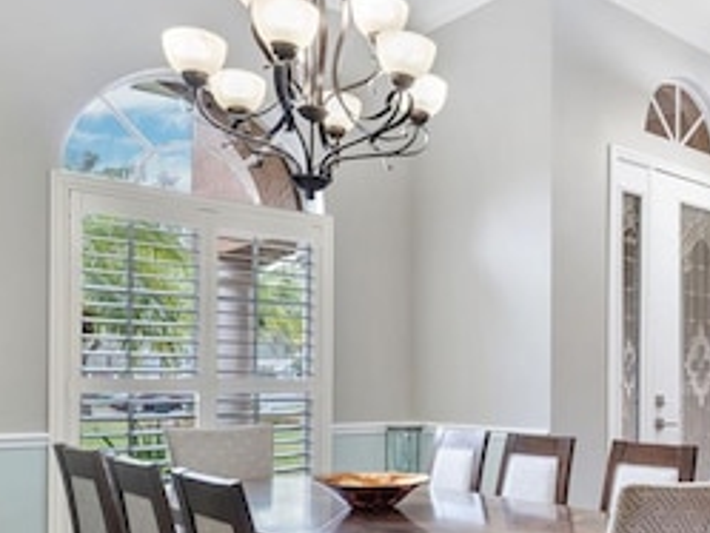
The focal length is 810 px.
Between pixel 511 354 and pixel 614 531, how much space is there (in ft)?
8.41

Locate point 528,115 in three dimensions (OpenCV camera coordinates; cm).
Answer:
(89, -76, 417)

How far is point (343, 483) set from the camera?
263 cm

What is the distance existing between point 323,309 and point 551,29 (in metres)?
1.85

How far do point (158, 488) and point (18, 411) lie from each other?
1.78 m

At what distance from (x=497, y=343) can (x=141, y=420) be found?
5.63 feet

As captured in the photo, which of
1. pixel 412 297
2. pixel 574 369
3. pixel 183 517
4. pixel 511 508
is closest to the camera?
pixel 183 517

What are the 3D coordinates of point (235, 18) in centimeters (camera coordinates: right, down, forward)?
(-53, -120, 454)

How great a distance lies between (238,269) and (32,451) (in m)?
1.21

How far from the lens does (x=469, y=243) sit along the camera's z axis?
14.7 ft

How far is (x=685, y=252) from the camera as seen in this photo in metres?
4.63

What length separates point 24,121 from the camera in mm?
3998

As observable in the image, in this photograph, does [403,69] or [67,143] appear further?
[67,143]

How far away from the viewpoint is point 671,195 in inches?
179

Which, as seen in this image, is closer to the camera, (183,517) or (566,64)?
(183,517)

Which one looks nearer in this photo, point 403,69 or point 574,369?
point 403,69

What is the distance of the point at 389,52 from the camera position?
107 inches

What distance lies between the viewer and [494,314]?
4.27 meters

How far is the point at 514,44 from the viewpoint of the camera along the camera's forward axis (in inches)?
171

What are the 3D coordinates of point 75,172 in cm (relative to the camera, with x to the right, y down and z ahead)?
(-114, -37, 406)

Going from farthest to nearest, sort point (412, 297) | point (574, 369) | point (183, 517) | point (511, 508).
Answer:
point (412, 297)
point (574, 369)
point (511, 508)
point (183, 517)

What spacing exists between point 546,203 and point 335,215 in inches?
47.5

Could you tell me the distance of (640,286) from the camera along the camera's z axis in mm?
4339
